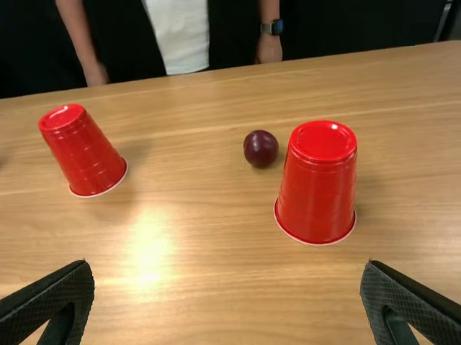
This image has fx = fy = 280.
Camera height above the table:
29.2 cm
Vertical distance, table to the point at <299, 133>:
11.4 cm
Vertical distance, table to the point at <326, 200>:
6.6 cm
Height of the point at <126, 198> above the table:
0.0 cm
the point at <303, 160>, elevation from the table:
10.9 cm
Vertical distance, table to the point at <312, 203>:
6.0 cm
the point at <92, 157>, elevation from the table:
5.8 cm
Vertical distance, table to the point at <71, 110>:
11.5 cm
